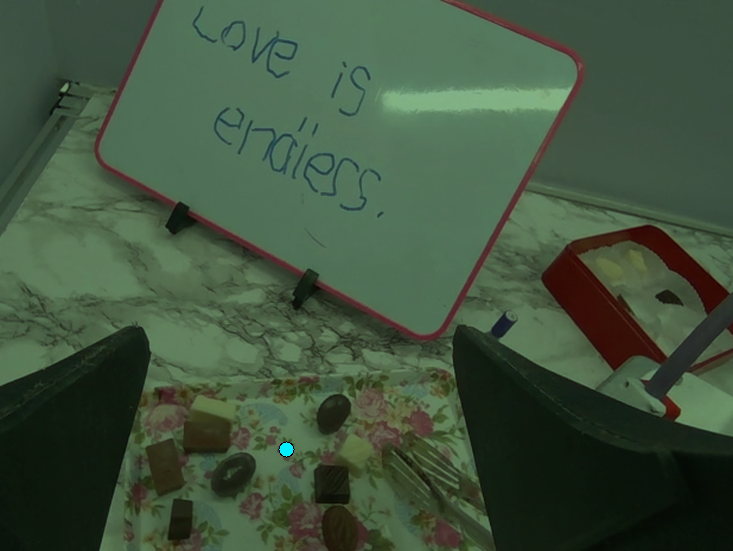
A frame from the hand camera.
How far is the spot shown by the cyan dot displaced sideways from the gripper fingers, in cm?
Compared with the fingertips, the spot shown by the cyan dot sits off to the side by 2.3 cm to the left.

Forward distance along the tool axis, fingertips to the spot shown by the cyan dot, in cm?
The along-axis distance from the fingertips to the spot shown by the cyan dot works out to 7.8 cm.

